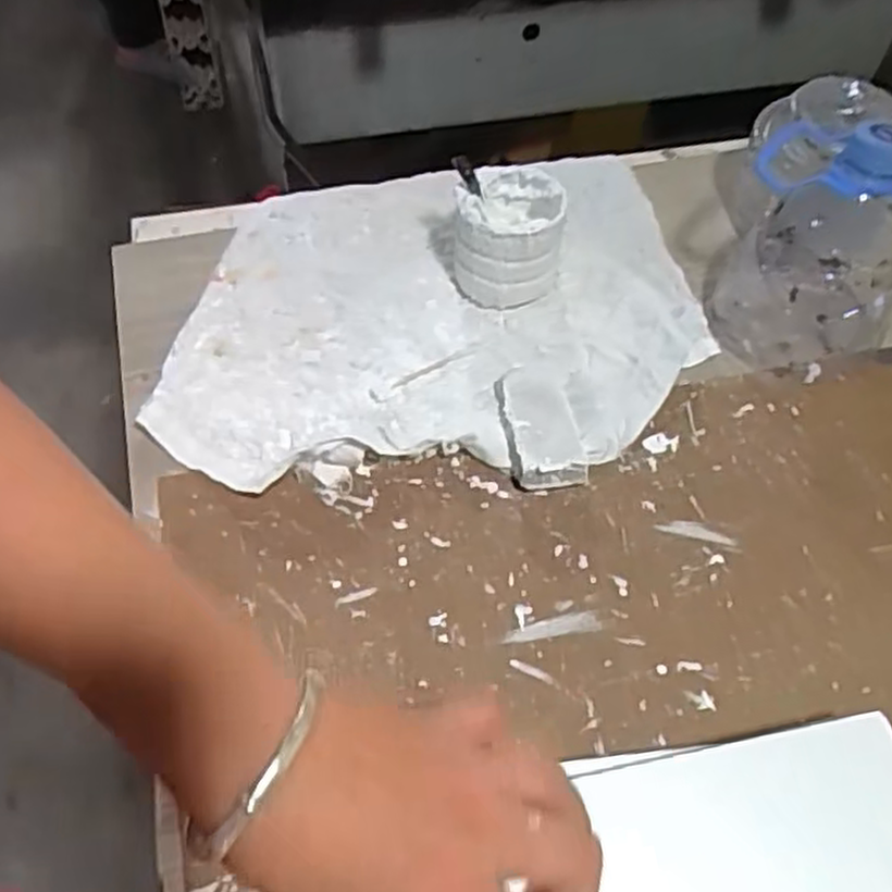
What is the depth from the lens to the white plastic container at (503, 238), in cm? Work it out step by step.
Edges: (511, 167), (511, 308)
Actual size across the line of sight ~ 8.5 cm
Apparent size = 308 - 167 = 141 px
Focal length ~ 830 px
Depth = focal length * actual size / apparent size = 830 * 8.5 / 141 = 50.0 cm
